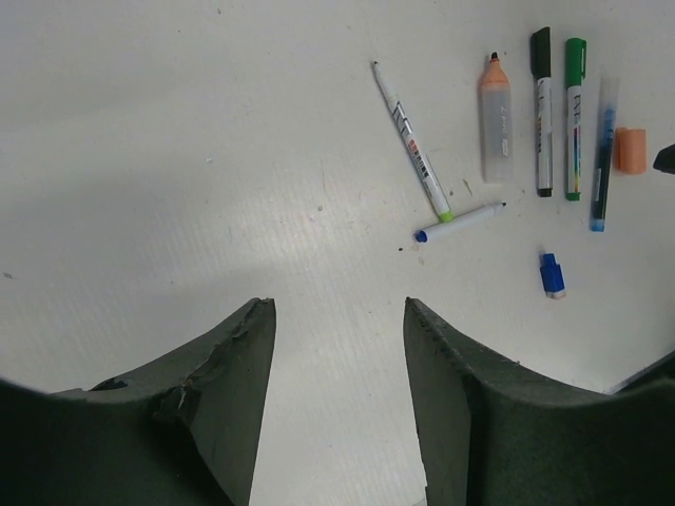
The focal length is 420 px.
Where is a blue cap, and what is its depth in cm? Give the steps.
Pixel: (551, 274)
Edges: (547, 253), (556, 297)
Size in the image = sqrt((556 - 547)**2 + (297 - 253)**2) = 45 px
Real size ~ 4.0 cm
Depth = focal length * real size / size in the image = 420 * 4.0 / 45 = 37.3 cm
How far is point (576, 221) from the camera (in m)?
0.375
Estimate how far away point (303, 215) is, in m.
0.293
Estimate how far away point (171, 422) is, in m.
0.061
